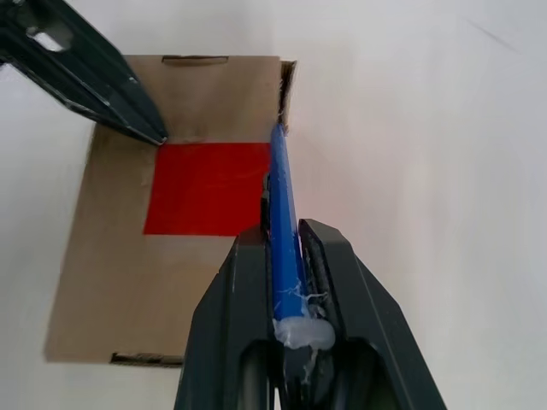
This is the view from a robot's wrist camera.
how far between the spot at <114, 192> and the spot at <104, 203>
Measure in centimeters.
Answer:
roughly 0.6 cm
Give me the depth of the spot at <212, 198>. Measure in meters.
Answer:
roughly 0.133 m
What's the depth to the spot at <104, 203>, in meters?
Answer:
roughly 0.133 m
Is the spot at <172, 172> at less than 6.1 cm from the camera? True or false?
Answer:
false
